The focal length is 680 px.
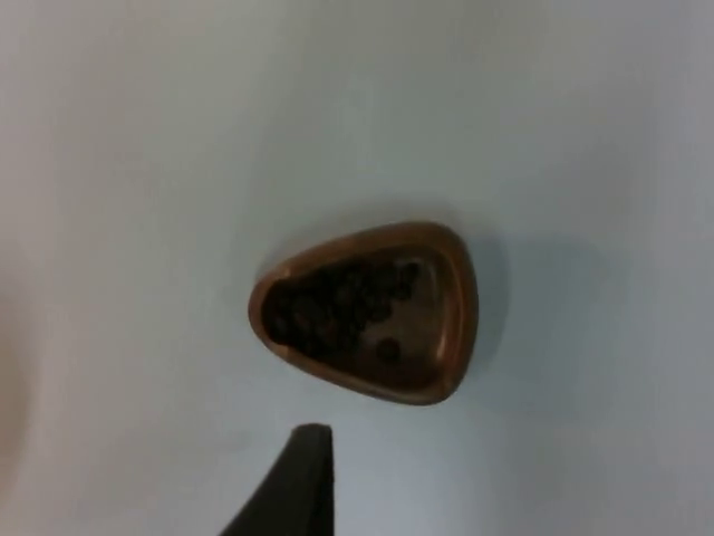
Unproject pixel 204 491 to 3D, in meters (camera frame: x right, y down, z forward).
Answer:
(-0.067, 0.091, 0.305)

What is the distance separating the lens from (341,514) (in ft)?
1.00

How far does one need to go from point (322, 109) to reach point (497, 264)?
0.338ft

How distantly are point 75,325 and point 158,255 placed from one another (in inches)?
1.92

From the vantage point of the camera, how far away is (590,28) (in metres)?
0.30

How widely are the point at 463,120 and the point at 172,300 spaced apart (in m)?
0.15

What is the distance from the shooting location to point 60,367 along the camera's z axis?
30.6 centimetres

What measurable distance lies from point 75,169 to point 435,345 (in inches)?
6.99

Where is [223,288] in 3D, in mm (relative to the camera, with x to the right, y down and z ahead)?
(-59, 0, 304)

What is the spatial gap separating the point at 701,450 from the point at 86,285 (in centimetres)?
28.0

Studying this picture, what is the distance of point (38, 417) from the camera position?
0.31 m

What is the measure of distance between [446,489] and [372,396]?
0.06m

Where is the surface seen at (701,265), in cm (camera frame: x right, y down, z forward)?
(15.0, -1.0, 29.8)

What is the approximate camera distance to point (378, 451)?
30.3 cm

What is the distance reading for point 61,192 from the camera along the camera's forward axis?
30.6 cm

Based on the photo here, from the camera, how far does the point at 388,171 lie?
0.30 metres

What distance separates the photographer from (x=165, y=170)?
0.999 ft

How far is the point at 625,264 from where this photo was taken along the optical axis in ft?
0.98
